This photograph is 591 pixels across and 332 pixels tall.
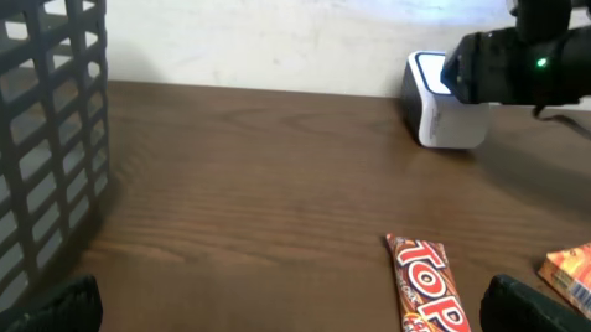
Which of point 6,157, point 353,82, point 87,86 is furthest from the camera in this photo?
point 353,82

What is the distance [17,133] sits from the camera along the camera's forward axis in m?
0.208

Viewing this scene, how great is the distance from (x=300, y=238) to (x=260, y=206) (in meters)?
0.055

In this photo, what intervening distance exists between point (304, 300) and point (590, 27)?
0.964 feet

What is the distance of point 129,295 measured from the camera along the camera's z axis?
0.942 feet

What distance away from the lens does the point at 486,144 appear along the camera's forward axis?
1.736ft

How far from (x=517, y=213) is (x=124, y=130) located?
444mm

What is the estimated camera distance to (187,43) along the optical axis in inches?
22.79

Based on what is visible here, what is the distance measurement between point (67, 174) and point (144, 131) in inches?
9.25

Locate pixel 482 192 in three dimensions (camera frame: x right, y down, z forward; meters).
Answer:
(0.201, 0.028, 0.435)

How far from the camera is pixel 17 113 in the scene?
0.190 m

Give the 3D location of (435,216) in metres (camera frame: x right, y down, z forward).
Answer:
(0.136, 0.048, 0.393)

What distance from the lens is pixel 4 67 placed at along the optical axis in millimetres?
175

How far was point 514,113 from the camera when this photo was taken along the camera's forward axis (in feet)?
2.038

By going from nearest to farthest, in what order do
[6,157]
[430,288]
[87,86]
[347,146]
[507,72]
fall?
[6,157] < [87,86] < [430,288] < [507,72] < [347,146]

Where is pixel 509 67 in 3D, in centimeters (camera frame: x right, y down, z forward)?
(19.2, -8.9, 36.0)

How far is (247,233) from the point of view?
35.2 centimetres

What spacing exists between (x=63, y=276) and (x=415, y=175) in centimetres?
35.0

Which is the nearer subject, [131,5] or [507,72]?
[507,72]

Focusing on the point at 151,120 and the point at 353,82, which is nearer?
the point at 151,120

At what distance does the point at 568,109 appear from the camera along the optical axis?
25.49 inches

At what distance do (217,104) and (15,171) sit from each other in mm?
372

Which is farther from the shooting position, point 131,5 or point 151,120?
point 131,5
